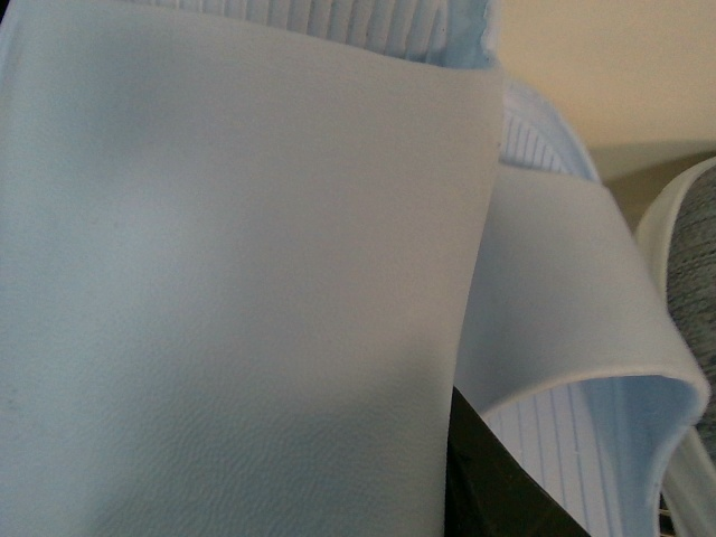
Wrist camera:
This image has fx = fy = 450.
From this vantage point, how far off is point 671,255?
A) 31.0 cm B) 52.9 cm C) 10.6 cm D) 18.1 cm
D

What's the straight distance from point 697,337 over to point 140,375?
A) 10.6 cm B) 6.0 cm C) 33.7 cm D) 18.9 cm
D

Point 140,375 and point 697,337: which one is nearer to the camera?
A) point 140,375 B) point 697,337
A

